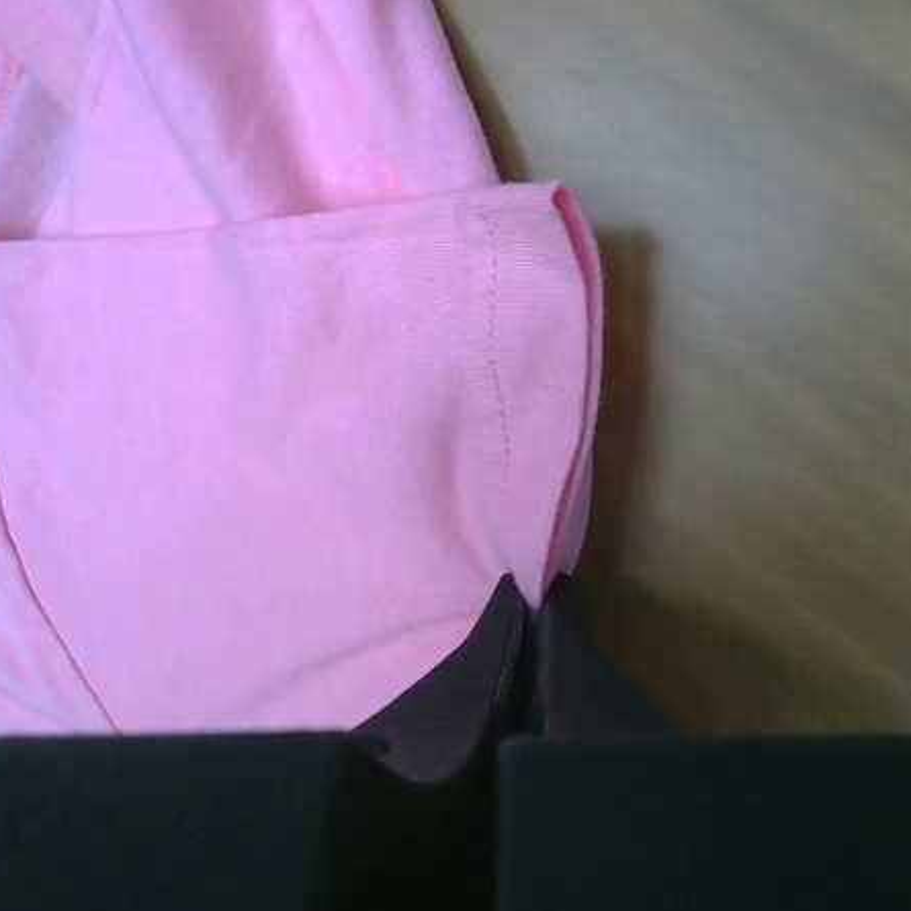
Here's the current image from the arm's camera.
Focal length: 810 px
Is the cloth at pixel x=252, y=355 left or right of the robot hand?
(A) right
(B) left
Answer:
B
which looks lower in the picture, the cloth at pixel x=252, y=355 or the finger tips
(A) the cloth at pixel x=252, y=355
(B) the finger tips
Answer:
B
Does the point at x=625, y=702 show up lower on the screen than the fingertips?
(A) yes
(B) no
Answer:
A
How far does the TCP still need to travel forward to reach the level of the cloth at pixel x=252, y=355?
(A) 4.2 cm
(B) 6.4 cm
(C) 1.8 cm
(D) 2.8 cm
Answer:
A
